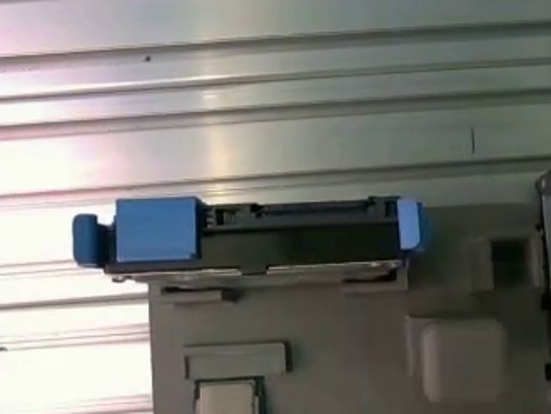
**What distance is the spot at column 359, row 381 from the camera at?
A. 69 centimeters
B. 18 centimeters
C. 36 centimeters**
C

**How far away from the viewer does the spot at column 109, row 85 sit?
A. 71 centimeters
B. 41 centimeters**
B

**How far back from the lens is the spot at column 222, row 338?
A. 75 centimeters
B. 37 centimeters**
B

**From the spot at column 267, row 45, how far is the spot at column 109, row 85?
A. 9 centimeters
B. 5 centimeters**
A

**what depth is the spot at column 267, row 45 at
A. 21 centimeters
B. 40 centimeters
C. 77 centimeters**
B

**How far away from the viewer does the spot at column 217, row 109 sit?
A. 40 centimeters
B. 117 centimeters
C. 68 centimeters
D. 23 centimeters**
A

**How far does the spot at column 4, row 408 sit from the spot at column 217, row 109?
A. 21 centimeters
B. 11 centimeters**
A

